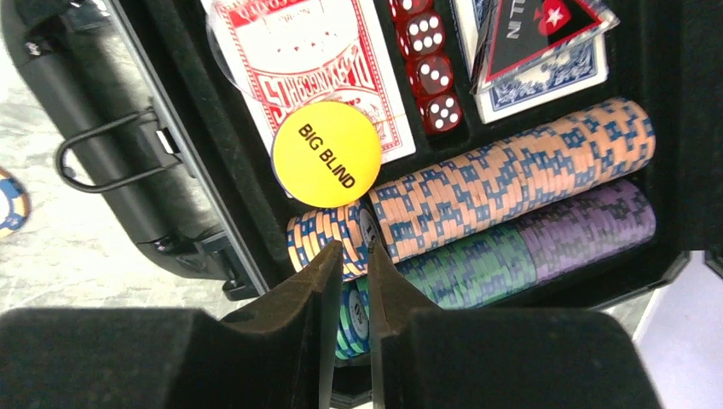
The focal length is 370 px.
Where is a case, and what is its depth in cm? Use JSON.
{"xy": [663, 47], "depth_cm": 16.0}
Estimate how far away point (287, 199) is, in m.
0.177
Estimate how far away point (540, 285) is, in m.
0.204
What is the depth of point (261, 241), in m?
0.165
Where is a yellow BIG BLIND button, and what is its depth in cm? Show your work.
Pixel: (327, 145)
Endpoints: (278, 130), (375, 178)
Span in pixels = sqrt((375 - 278)^2 + (178 - 130)^2) = 108 px
Real span: about 4.7 cm
Depth = focal length * real span / span in pixels = 370 * 4.7 / 108 = 16.1 cm
